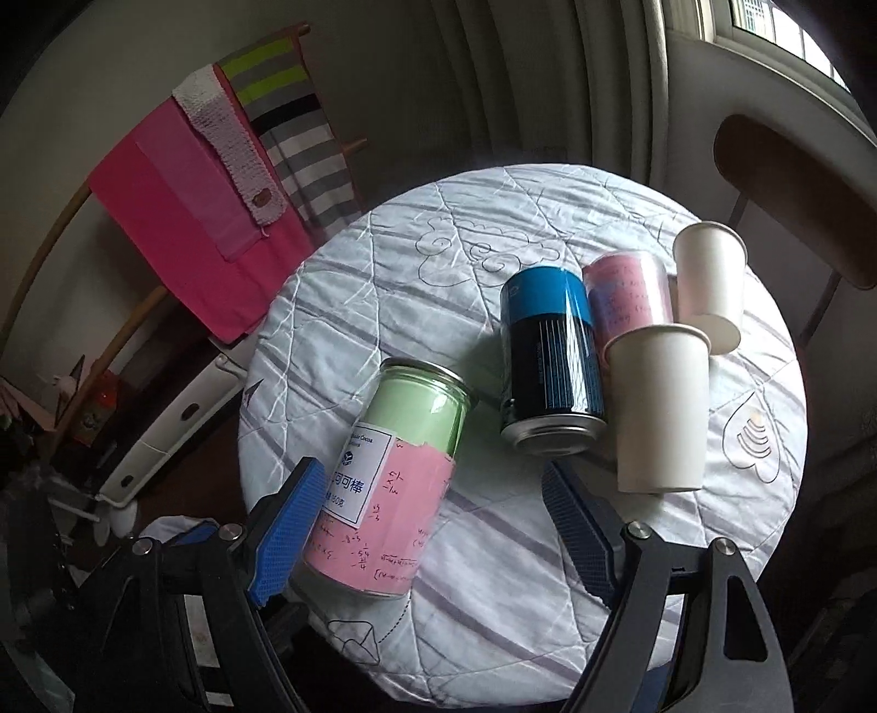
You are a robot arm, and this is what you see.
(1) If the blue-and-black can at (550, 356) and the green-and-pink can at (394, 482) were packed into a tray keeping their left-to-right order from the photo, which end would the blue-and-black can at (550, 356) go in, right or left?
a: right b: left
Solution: a
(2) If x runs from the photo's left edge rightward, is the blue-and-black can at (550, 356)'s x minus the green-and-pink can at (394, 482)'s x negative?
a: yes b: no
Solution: b
